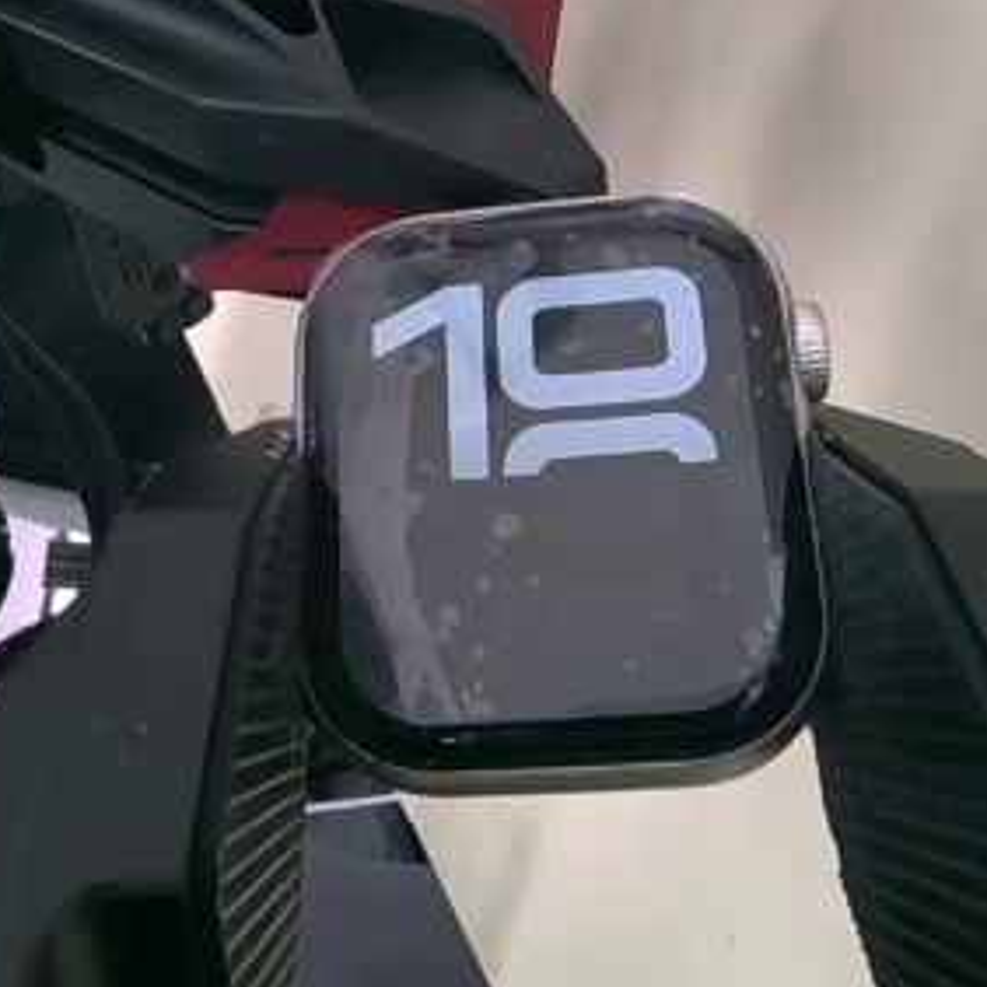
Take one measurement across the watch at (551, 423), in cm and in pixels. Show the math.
Actual span ≈ 4.0 cm
Opposite edges: (540, 206), (571, 789)
Apparent span = sqrt((571 - 540)^2 + (789 - 206)^2) = 584 px
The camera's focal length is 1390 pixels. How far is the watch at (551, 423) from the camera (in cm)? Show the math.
Depth = focal length * actual span / apparent span = 1390 * 4.0 / 584 = 9.5 cm
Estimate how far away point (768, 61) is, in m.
0.20
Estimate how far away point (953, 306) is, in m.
0.16
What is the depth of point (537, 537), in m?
0.09
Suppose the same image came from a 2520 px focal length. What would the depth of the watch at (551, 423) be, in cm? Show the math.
Depth = focal length * actual span / apparent span = 2520 * 4.0 / 584 = 17.3 cm
